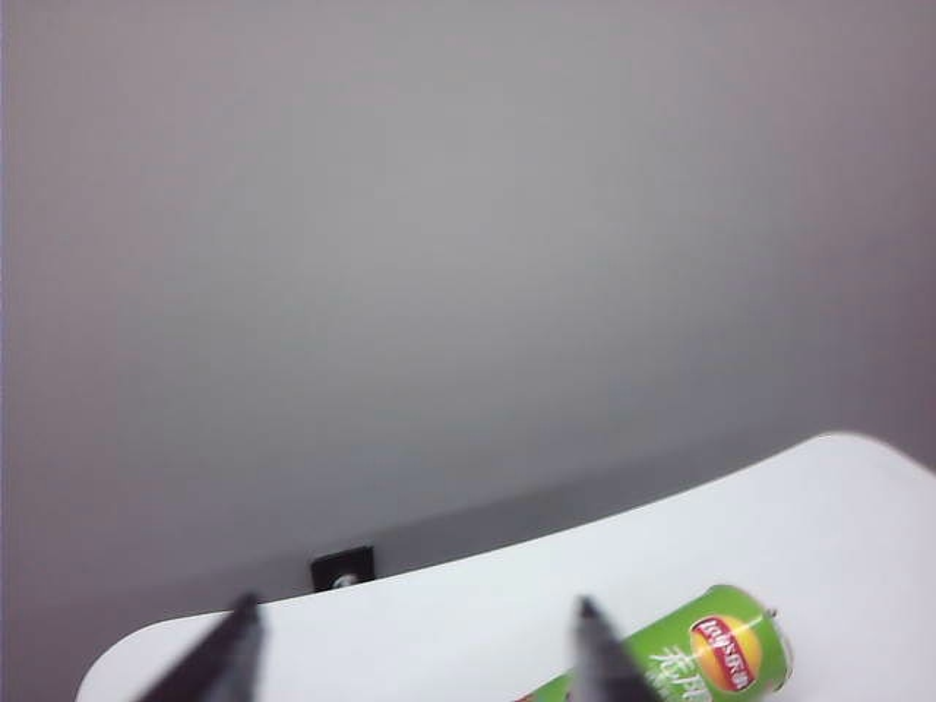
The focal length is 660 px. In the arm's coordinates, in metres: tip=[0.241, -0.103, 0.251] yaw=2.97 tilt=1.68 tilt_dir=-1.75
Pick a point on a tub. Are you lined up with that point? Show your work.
Tub: at (717, 660)
Spot straight below the gripper: below the image
Offset right in the image ≈ 0.126 m
Offset up in the image ≈ 0.208 m
Image right, in the arm's axes = (cos(yaw), sin(yaw)) = (cos(2.97), sin(2.97)) = (-0.985, 0.171)
Image up, in the arm's axes = (-sin(yaw), cos(yaw)) = (-0.171, -0.985)
Move = offset right × image right + offset up × image up = 0.126 × (-0.985, 0.171) + 0.208 × (-0.171, -0.985) = (-0.160, -0.183) m
New position = tip + move = (0.241, -0.103) + (-0.160, -0.183) = (0.081, -0.286) m
Distance to move = √((-0.160)² + (-0.183)²) = 0.243 m
Lined up (within 0.02 m)? 0.243 ≥ 0.02, so no
